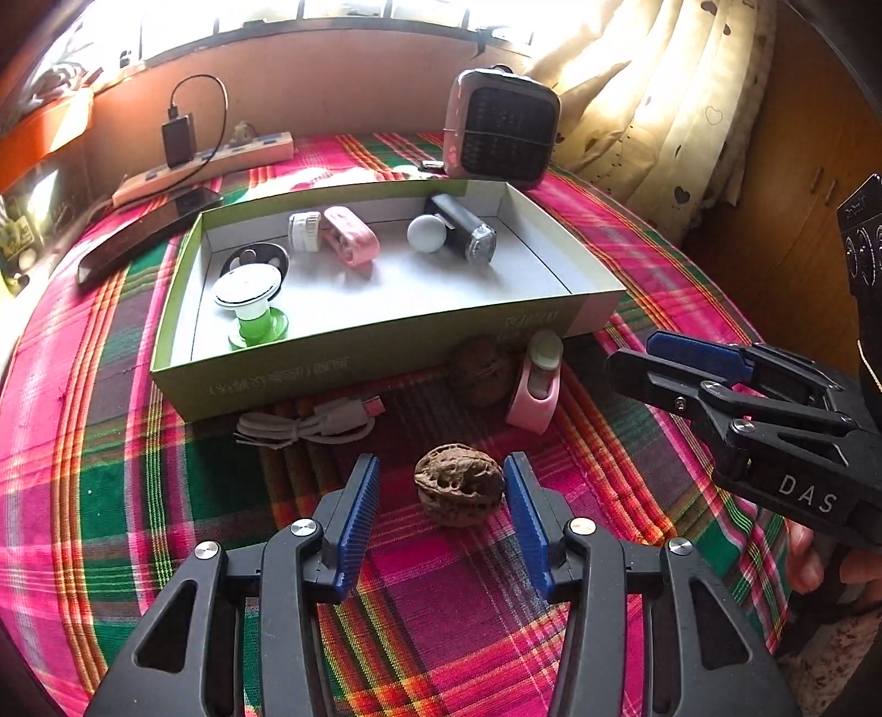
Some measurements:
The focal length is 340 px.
Input: If the camera fired its flash, would the pink clip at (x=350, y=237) catch less of that light than the wrinkled brown walnut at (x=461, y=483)?
(1) yes
(2) no
Output: (1)
Input: Which of the wrinkled brown walnut or the pink clip sits with a smaller gap to the image's lower border?
(1) the pink clip
(2) the wrinkled brown walnut
Output: (2)
